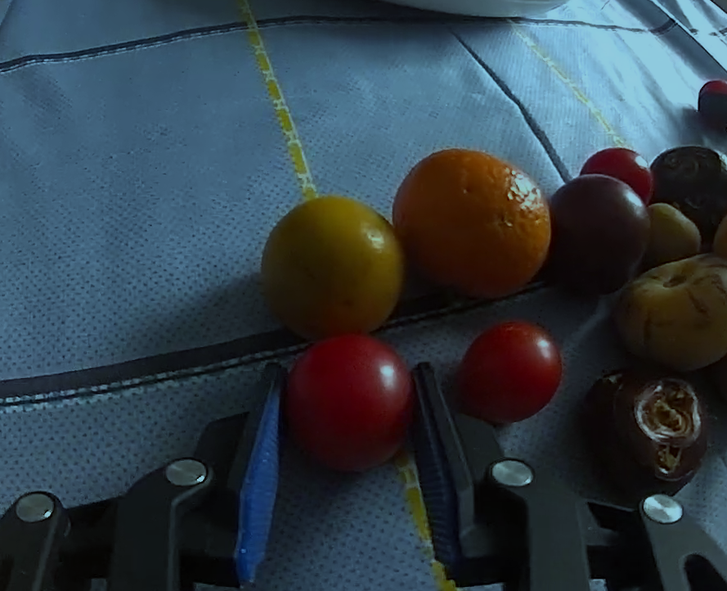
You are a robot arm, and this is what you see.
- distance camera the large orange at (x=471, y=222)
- 4.9 in.
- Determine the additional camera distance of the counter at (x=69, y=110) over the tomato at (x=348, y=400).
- 2.6 in.
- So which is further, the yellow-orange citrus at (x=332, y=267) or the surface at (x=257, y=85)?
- The surface at (x=257, y=85).
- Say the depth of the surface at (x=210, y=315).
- 5.5 in.
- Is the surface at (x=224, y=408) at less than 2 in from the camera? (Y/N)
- N.
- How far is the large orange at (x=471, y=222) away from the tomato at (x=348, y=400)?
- 2.2 in.
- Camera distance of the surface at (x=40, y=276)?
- 5.3 in.
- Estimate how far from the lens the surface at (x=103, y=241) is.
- 5.7 in.
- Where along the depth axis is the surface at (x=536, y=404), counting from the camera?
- 4.8 in.
